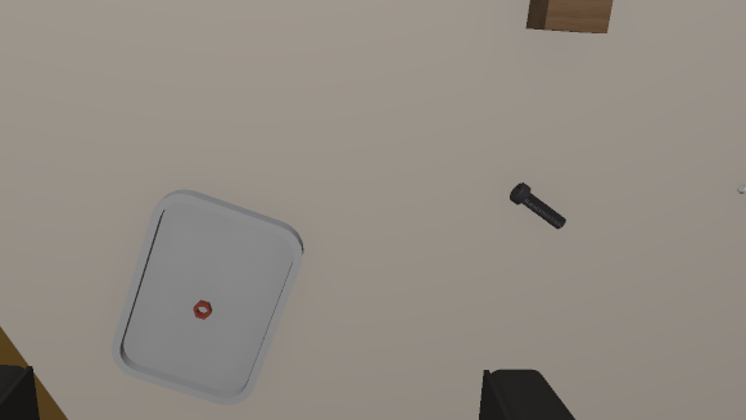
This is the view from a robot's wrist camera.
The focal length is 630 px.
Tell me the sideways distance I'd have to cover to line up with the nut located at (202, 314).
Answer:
Close to 6.2 cm left.
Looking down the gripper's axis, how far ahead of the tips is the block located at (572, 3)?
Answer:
Roughly 22.1 cm.
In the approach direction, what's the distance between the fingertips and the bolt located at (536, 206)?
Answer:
About 24.1 cm along the axis.
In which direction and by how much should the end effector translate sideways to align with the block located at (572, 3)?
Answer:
About 13.3 cm right, I think.
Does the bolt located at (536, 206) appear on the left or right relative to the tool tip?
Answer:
The bolt located at (536, 206)? right.
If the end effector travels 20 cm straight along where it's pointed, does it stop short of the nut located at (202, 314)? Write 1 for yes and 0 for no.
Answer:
1
